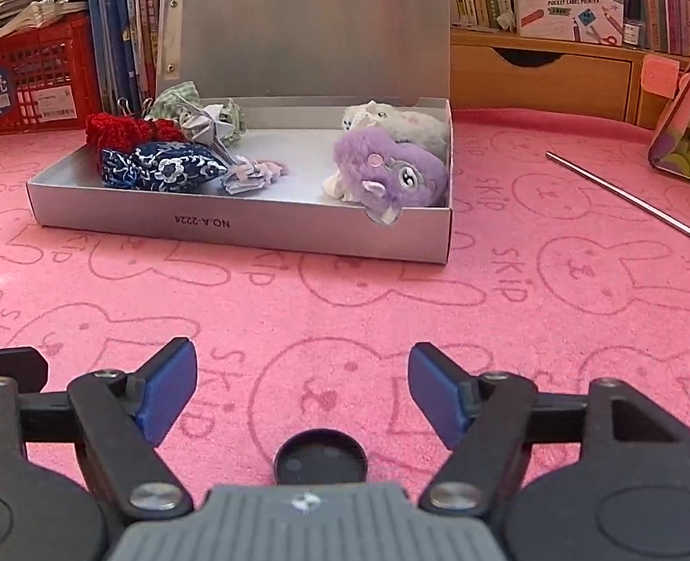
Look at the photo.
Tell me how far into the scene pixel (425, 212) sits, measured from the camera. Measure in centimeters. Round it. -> 27 cm
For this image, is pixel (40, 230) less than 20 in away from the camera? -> yep
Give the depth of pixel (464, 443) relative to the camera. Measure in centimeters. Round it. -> 7 cm
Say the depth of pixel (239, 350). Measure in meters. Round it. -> 0.23 m
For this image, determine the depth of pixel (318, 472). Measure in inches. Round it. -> 7 in
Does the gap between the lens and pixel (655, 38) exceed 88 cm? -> nope
